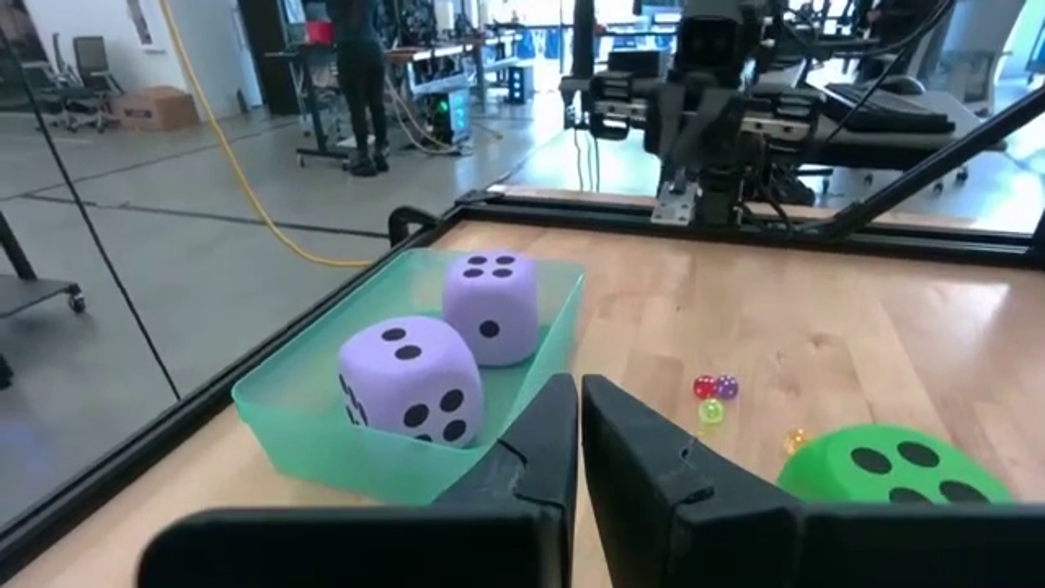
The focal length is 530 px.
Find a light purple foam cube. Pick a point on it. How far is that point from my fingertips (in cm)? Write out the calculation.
Where the fingertips would meet: at (575, 392), depth: about 11.0 cm
Light purple foam cube: at (412, 384), depth: about 32.9 cm
Forward = object depth - fingertip depth = 32.9 - 11.0 = 21.9 cm
Right of the fingertips: about -8.1 cm
Down from the fingertips: about 3.4 cm
Straight-line distance = sqrt(forward^2 + right^2 + down^2) = sqrt(21.9^2 + (-8.1)^2 + 3.4^2) = 23.6 cm
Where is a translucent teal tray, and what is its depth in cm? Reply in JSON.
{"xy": [394, 467], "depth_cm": 31.2}
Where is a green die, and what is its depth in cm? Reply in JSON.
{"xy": [872, 463], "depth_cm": 25.1}
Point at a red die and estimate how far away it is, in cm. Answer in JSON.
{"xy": [706, 383], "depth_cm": 42.5}
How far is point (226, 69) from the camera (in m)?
5.176
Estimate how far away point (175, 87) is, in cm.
530.9
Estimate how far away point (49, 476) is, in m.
1.405
